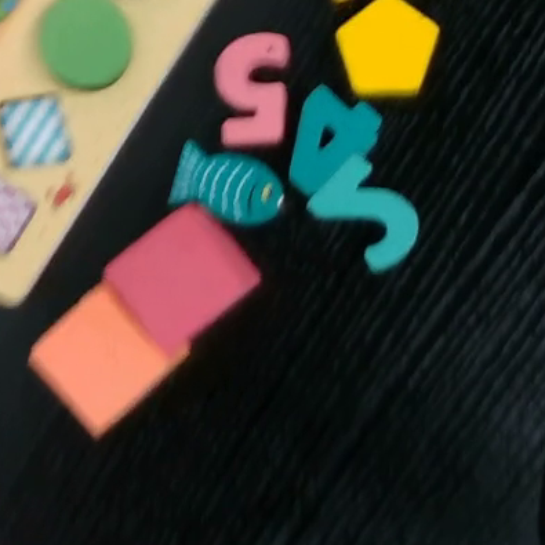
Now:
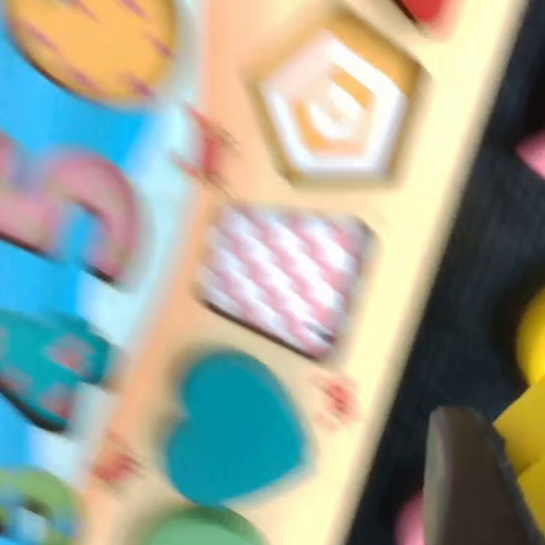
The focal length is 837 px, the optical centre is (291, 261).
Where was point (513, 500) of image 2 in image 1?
on the gripper
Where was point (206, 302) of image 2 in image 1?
out of view
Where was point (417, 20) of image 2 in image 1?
out of view
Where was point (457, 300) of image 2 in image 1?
out of view
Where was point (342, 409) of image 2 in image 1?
out of view
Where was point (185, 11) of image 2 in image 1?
out of view
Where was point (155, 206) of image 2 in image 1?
out of view
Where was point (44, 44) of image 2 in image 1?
out of view
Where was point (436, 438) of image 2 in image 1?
on the gripper
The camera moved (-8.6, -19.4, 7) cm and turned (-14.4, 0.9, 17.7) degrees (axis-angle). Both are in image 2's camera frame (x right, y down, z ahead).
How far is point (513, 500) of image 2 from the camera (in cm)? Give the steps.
Same point in image 1: it moves with the camera, so can't triangulate
Depth ≈ 8.7 cm
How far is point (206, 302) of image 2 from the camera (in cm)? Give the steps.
Same point in image 1: out of view, so can't triangulate
Depth ≈ 18.2 cm
